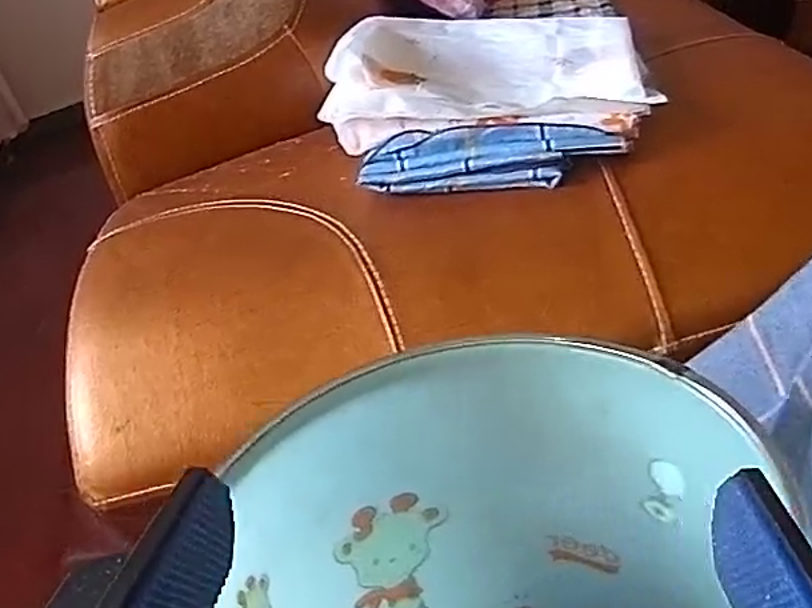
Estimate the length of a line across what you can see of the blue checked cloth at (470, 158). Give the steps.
True span ≈ 28.5 cm
Opposite edges: (362, 164), (627, 150)
Span in the image = √((627 − 362)² + (164 − 150)²) = 265 px
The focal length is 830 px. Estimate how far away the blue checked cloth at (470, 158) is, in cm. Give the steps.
Distance from the camera = focal length × true span / span in the image = 830 × 28.5 / 265 = 89.3 cm
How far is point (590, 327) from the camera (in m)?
0.767
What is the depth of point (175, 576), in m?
0.091
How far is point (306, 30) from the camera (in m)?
1.077
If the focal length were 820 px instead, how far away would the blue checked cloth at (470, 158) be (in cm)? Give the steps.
Distance from the camera = focal length × true span / span in the image = 820 × 28.5 / 265 = 88.2 cm
